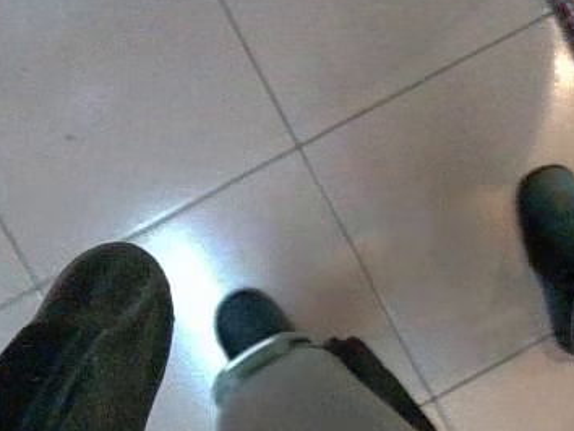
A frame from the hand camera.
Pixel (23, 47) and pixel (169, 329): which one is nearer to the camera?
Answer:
pixel (169, 329)
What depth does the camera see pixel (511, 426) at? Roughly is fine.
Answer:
about 65cm
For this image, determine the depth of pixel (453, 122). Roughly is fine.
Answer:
about 65cm
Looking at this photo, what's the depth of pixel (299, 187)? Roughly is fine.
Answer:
about 65cm
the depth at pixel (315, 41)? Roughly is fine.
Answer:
about 64cm
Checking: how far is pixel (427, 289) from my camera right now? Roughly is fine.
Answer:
about 65cm
